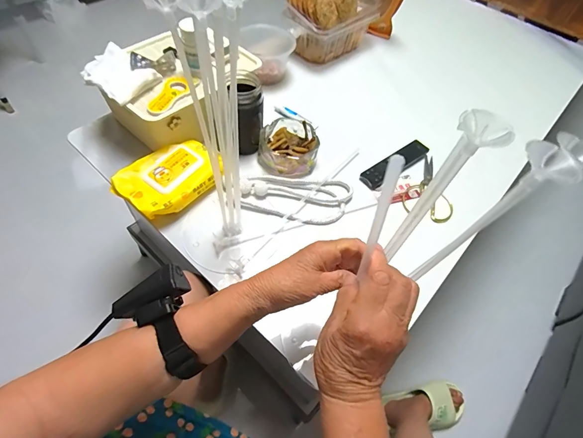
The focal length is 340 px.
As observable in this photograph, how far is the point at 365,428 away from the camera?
0.890ft

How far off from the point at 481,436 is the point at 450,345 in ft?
0.799

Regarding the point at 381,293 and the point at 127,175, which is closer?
the point at 381,293

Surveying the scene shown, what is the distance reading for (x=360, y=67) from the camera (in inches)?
34.59

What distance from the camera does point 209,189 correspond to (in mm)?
591

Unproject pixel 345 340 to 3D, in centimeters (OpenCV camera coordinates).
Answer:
(4.5, 10.0, 27.8)

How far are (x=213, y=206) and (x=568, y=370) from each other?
866 mm

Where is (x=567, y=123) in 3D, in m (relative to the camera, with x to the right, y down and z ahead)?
(1.182, -0.410, 1.440)

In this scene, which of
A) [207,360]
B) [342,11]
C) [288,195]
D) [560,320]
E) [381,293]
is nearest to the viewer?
[381,293]

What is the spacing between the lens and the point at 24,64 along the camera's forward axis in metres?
1.696

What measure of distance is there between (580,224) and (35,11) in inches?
100.56

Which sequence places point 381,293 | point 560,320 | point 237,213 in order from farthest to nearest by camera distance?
point 560,320 > point 237,213 > point 381,293

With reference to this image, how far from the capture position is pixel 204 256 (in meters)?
0.542

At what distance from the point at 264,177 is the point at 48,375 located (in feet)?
1.360

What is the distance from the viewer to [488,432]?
0.856 meters

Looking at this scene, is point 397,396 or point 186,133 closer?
point 186,133

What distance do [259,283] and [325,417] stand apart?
128 mm

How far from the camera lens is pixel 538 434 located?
2.278 ft

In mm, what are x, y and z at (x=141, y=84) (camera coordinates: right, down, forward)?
(-251, -225, 563)

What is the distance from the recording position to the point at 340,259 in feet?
1.191

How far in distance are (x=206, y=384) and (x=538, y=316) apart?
977 millimetres

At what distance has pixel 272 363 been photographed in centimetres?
95.8
